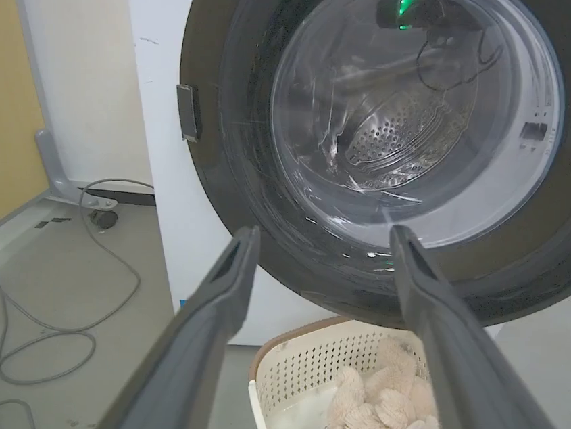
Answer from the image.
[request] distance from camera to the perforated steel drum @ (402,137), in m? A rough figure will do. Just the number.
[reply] 0.46
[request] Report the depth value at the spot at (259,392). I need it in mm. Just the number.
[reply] 475
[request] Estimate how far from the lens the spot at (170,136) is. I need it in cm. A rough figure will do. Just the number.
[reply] 44
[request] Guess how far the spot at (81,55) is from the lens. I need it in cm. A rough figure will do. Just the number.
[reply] 92
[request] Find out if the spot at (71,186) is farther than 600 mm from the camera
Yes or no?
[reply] yes
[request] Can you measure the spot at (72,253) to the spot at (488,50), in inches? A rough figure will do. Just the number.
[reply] 40
